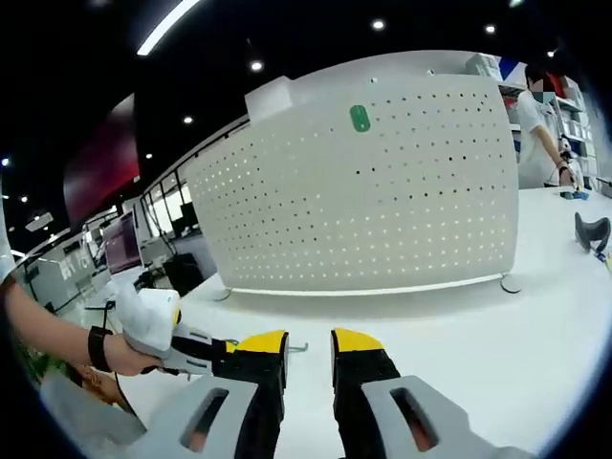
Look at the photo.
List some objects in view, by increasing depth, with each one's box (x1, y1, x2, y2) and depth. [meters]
green plastic part: [349, 105, 371, 133], 0.271 m
white pegboard: [187, 76, 518, 291], 0.278 m
computer monitor: [171, 217, 186, 238], 2.563 m
computer monitor: [181, 203, 198, 229], 2.584 m

